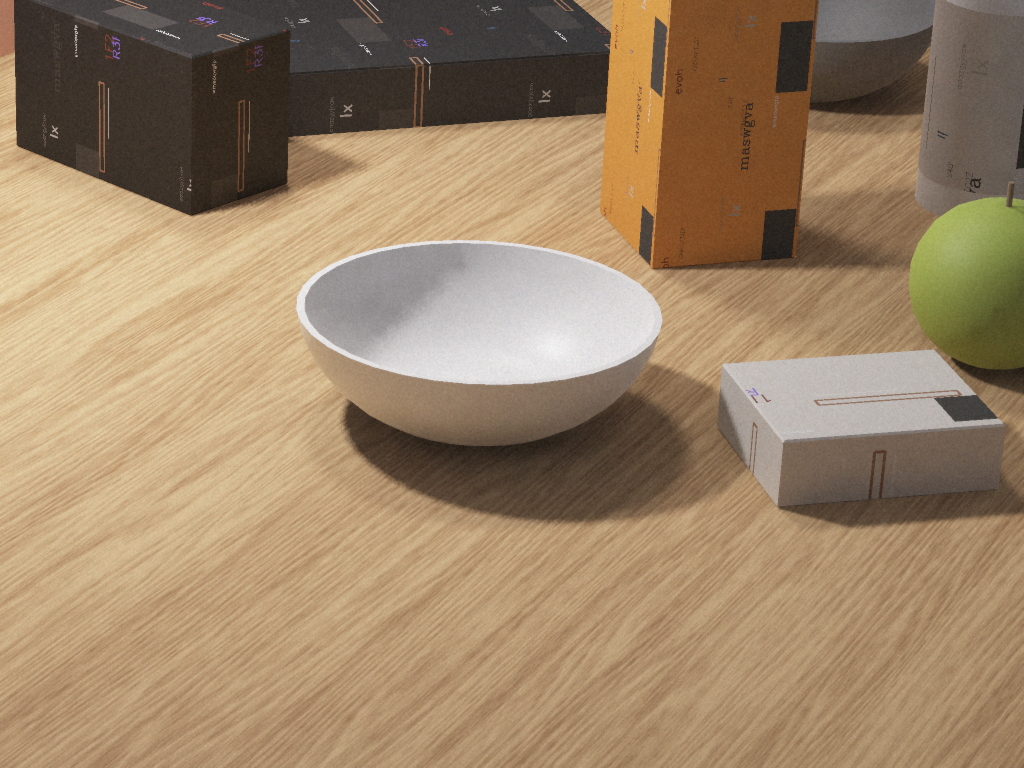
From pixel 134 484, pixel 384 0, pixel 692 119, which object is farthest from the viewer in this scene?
pixel 384 0

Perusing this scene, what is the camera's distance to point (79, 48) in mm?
1418

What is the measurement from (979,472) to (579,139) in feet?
1.291

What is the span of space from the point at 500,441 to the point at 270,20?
443mm

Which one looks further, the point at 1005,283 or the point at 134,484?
the point at 1005,283

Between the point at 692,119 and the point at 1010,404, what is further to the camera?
the point at 692,119

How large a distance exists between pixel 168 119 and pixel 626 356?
30.9cm

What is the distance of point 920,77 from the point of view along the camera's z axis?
1.623 metres

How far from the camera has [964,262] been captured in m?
1.253

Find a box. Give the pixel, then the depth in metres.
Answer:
(155, 96), 1.393 metres

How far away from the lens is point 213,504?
3.754 ft

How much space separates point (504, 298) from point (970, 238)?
187 millimetres

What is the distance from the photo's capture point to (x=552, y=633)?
1068mm

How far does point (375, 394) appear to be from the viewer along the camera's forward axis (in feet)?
3.821

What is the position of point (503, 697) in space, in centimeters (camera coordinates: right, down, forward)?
(-0.3, 10.2, 102.8)

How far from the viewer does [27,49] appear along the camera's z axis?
1444 mm

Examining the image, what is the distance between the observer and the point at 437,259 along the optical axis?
126.9cm

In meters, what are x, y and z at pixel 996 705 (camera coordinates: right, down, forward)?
(0.159, 0.105, 1.038)
